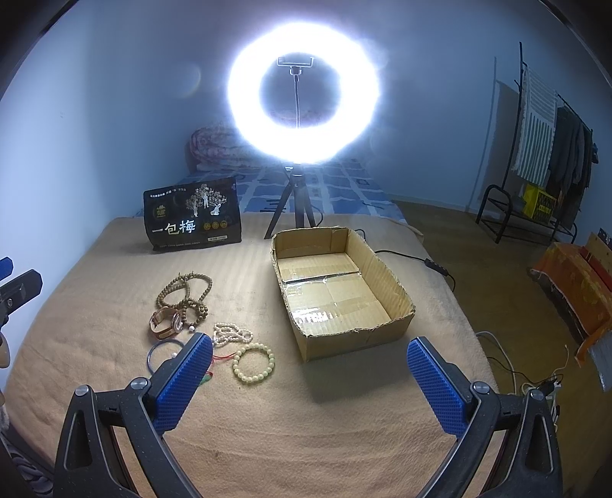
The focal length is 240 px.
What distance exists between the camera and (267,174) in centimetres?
105.4

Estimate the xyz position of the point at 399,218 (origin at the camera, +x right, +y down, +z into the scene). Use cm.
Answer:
(30.3, -15.9, 73.1)

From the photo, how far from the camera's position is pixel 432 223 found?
5.018 ft

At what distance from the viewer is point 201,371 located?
0.303ft

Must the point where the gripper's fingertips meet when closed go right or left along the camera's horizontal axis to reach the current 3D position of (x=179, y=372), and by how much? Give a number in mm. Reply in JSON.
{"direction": "left", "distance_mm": 51}

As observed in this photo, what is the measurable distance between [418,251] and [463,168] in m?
1.665

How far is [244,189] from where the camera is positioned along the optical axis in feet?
2.867

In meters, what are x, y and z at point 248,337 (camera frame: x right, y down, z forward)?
(-0.089, 0.106, 0.332)

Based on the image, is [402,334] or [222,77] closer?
[402,334]

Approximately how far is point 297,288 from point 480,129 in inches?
82.44

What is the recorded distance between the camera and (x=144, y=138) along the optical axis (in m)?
0.678

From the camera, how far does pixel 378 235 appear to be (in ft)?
1.975

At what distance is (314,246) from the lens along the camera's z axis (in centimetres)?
49.6

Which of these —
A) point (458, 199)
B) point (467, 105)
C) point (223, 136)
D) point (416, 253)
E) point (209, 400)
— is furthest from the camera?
point (458, 199)

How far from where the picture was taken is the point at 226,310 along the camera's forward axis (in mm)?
372

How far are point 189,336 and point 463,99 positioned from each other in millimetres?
2197

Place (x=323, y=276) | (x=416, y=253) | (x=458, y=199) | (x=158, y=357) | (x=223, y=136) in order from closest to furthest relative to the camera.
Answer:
(x=158, y=357), (x=323, y=276), (x=416, y=253), (x=223, y=136), (x=458, y=199)

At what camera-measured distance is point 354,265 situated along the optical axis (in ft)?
1.558

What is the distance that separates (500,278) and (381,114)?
136.2 cm

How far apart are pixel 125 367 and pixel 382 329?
38.3 centimetres

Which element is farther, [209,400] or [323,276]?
[323,276]

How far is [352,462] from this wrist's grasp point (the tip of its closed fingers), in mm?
201

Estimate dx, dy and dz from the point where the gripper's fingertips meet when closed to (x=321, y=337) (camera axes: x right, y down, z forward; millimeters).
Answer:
(14, 46, 134)

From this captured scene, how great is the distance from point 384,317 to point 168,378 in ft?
1.128

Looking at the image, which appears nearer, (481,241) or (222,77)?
(222,77)

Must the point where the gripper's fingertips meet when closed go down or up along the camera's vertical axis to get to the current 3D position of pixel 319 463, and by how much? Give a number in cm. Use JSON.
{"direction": "down", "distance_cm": 18.2}

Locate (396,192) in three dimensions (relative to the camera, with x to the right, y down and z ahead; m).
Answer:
(0.729, -0.607, 1.768)
